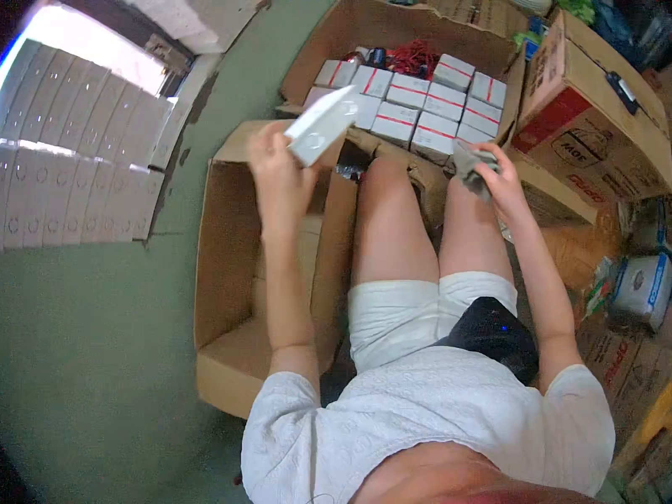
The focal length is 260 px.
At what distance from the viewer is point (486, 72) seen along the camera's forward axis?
2.024 ft

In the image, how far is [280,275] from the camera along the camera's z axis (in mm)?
343

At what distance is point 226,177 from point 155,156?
0.648 feet

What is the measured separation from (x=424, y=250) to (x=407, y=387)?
327 mm

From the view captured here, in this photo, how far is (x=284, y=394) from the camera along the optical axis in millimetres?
266

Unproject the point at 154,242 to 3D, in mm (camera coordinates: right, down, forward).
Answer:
(-387, -21, 452)

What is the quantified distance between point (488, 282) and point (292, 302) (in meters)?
0.372

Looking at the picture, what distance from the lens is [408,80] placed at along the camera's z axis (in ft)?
2.217

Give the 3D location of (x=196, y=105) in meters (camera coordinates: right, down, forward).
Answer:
(-0.287, -0.295, 0.406)

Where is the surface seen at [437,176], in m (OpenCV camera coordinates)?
(0.272, -0.205, 0.641)

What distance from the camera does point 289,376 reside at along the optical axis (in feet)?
0.991

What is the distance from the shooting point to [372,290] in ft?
1.656

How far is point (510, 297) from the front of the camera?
431 mm

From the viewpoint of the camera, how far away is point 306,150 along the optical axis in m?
0.319

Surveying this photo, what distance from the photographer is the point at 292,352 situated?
36.0cm

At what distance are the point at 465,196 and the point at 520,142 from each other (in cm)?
26.7

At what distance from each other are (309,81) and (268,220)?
0.615 metres
